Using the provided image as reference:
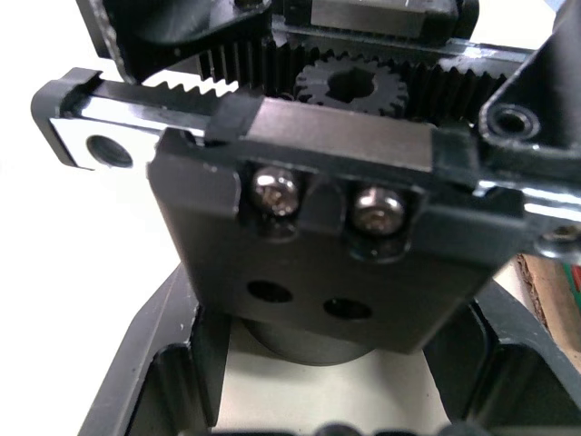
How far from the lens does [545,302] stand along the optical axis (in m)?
0.094

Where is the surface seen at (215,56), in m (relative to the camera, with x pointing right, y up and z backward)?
(-0.012, 0.027, -0.061)

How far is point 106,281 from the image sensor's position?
0.298 ft

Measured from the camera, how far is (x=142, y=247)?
0.097m

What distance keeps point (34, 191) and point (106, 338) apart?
5.6 centimetres

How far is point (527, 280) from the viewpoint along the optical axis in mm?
101

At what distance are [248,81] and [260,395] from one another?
66mm

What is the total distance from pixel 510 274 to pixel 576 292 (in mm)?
15

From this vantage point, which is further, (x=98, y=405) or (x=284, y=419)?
(x=284, y=419)

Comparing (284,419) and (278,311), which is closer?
(278,311)

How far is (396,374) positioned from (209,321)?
0.154ft

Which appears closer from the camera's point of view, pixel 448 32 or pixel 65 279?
pixel 448 32

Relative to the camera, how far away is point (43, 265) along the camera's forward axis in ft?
0.305

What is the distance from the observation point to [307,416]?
0.078m

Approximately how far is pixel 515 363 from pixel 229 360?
0.190ft

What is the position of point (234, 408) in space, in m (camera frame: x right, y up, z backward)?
(-0.011, -0.042, -0.078)

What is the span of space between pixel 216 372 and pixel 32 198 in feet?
0.263

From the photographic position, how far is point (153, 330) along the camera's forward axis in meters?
0.061

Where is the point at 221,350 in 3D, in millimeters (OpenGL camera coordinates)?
(-13, -27, -72)

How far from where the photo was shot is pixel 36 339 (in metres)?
0.081

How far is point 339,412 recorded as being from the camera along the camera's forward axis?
3.07 inches
